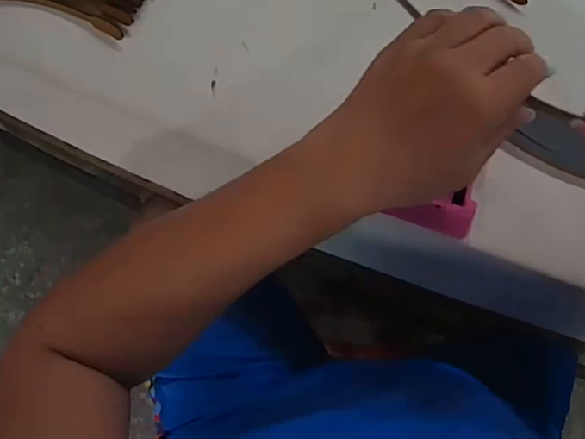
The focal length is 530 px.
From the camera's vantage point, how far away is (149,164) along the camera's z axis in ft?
1.626

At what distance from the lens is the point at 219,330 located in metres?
0.587

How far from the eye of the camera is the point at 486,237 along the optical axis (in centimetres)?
43.9

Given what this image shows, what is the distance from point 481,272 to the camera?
17.62 inches

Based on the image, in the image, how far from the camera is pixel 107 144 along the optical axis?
19.55 inches

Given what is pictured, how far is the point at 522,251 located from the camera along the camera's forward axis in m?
0.436

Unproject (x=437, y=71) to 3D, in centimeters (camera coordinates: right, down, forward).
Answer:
(7.9, -7.9, 27.2)

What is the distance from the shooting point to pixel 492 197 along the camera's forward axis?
0.445m

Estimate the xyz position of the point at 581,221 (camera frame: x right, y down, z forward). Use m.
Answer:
(0.264, 0.009, 0.434)

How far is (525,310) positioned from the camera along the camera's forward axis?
0.461 m

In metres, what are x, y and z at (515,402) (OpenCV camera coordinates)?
(0.371, 0.323, 0.808)

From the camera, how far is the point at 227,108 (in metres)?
0.466
